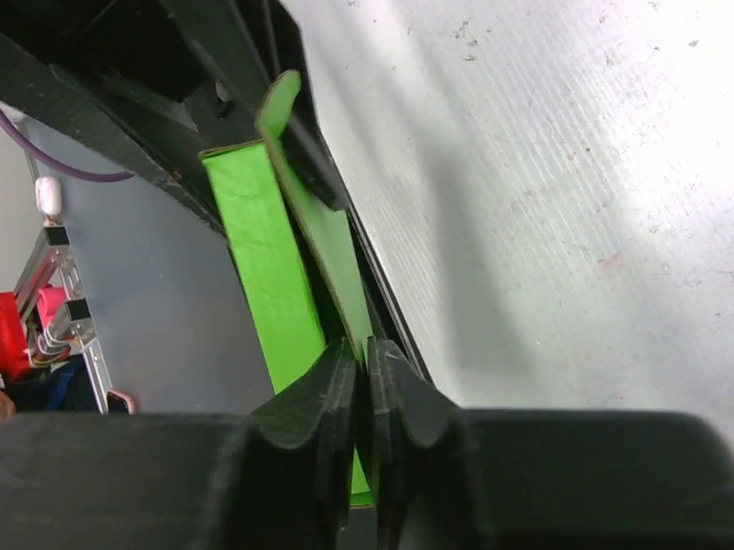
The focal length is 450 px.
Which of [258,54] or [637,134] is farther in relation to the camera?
[637,134]

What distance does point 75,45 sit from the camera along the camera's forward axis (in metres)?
0.130

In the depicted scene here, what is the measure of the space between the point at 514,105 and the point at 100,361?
0.675m

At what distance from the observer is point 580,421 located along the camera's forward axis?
0.124ft

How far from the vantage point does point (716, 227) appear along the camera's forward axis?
0.608 ft

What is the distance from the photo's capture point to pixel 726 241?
184mm

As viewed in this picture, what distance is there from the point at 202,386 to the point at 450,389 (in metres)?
0.301

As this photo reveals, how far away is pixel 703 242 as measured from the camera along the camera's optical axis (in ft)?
0.618

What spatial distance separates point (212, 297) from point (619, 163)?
36.2cm

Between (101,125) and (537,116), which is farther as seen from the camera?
(537,116)

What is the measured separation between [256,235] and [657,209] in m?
0.173

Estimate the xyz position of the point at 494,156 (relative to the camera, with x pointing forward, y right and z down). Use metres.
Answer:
(0.243, 0.070, -0.063)

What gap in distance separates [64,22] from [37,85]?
22mm

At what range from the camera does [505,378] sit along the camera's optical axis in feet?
0.831

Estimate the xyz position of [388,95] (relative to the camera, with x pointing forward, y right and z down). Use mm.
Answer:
(282, 15, -111)

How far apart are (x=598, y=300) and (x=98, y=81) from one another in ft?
0.725

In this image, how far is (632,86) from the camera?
198mm

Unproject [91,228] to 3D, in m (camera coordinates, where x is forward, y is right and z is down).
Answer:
(0.620, -0.379, -0.062)

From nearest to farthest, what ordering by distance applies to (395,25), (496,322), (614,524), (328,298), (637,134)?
(614,524) < (328,298) < (637,134) < (496,322) < (395,25)

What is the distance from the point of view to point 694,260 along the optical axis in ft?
0.627

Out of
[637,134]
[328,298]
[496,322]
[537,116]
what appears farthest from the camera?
[496,322]

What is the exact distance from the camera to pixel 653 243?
20.0 centimetres
